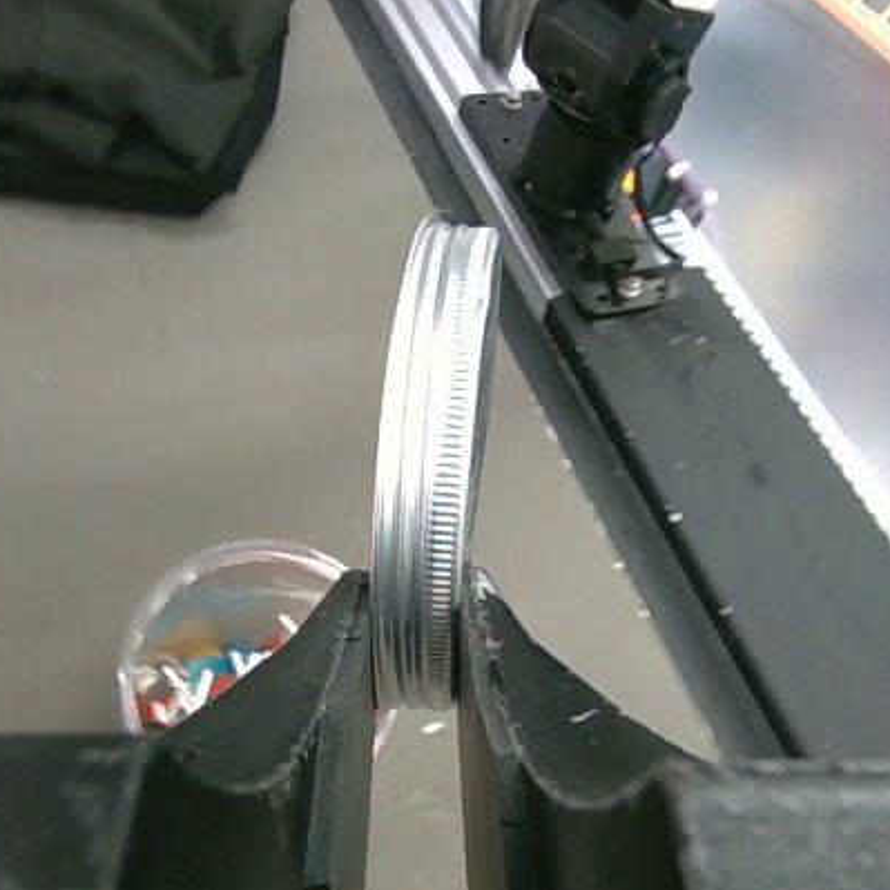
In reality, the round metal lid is 1.4cm wide.
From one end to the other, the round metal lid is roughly 7.3cm.
